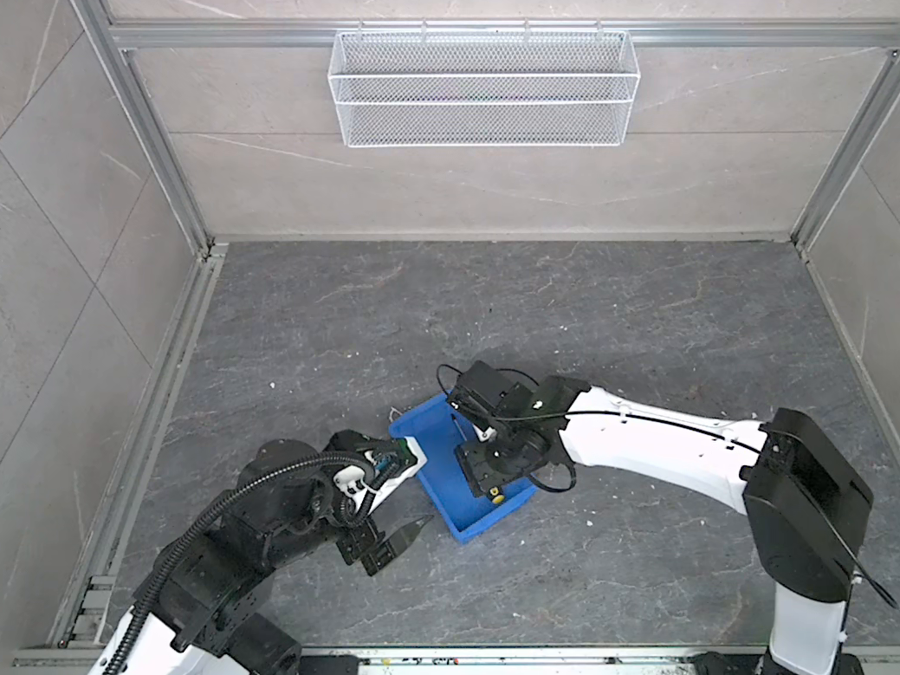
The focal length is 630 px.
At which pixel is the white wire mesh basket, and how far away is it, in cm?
(566, 96), 95.9 cm
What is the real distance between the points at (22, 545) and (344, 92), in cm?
72.2
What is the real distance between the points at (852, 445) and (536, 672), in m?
0.578
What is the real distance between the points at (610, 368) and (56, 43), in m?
0.931
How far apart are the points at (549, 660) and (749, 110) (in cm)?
89.2
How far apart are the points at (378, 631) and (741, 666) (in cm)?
44.6
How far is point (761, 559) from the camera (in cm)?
51.1
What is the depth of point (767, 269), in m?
1.197
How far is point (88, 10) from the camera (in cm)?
88.7
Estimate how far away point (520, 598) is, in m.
0.820
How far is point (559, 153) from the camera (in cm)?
114.7
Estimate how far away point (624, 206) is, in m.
1.215
